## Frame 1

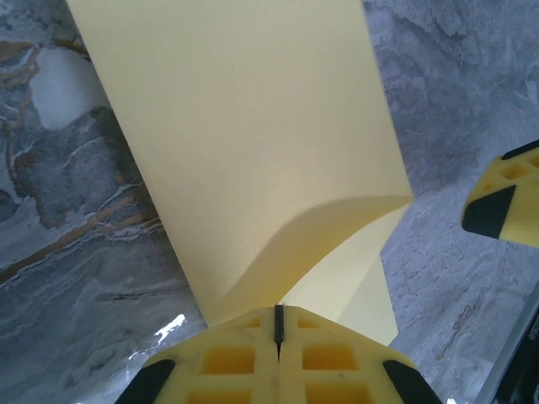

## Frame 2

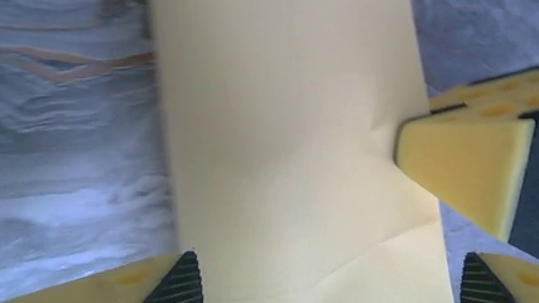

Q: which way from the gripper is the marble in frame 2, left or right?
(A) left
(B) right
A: A
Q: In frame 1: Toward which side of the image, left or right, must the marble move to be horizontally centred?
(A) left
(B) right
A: B
